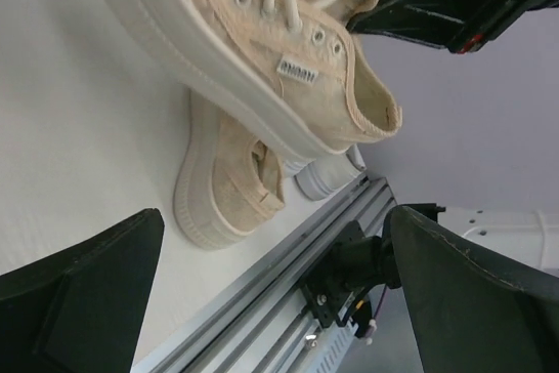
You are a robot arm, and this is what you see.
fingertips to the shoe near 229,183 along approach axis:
131 mm
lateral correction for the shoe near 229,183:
left
